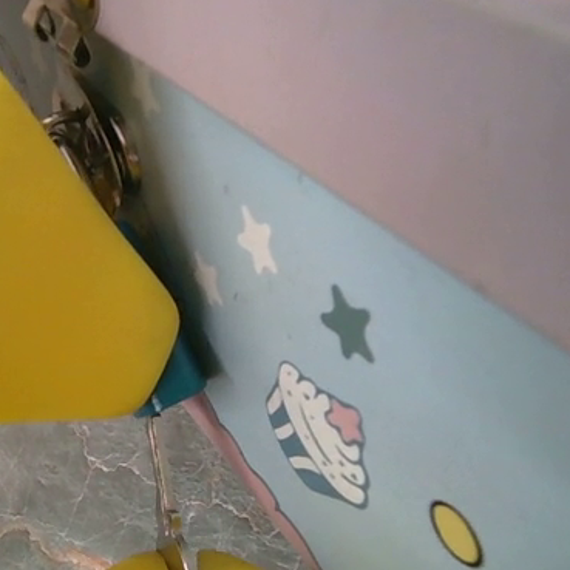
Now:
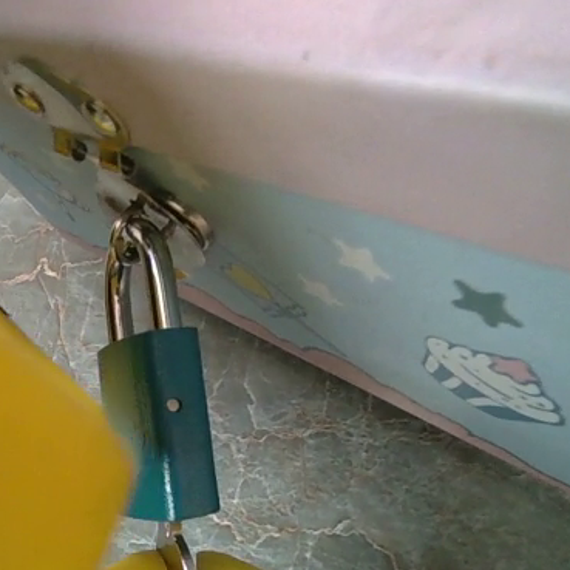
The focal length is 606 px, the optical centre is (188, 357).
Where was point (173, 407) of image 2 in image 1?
moved
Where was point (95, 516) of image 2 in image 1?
moved
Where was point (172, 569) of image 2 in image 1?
on the gripper
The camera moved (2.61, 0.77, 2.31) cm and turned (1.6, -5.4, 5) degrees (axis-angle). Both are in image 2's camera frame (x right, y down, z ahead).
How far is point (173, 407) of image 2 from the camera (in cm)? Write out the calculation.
Same point in image 1: it moved, so can't triangulate
Depth ≈ 8.2 cm
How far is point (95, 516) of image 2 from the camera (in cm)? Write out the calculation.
Same point in image 1: it moved, so can't triangulate
Depth ≈ 4.8 cm
